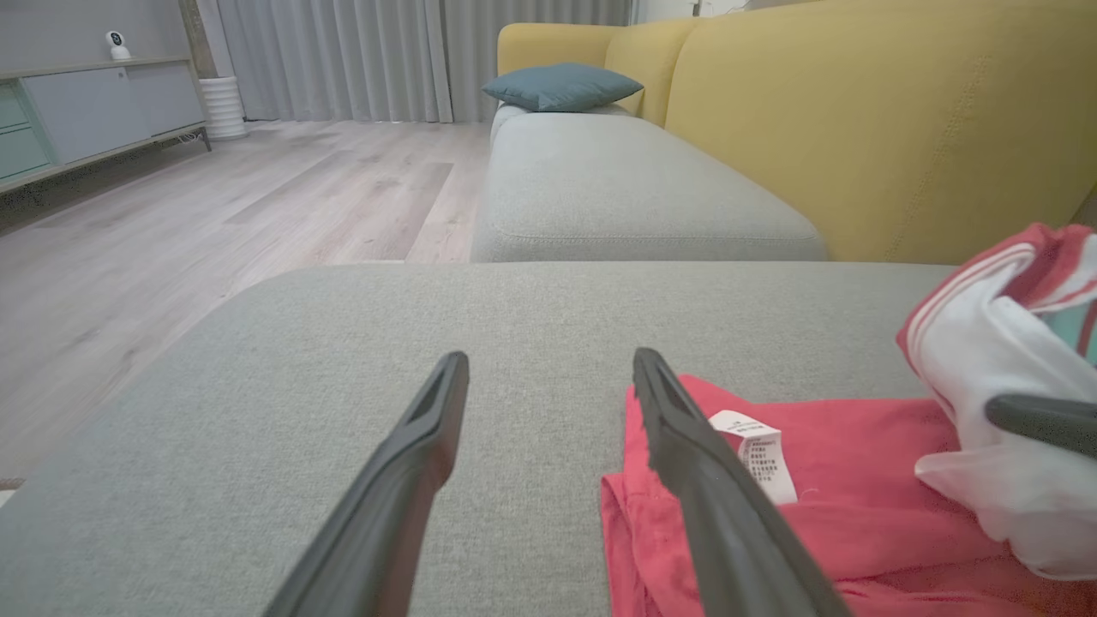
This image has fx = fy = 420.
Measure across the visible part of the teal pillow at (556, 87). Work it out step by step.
Real span ≈ 64.7 cm
Edge pixels: (483, 87), (643, 87)
Span in pixels = 643 - 483 = 160 px
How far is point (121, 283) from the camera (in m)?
1.113
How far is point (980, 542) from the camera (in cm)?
16.3
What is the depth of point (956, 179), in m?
0.535
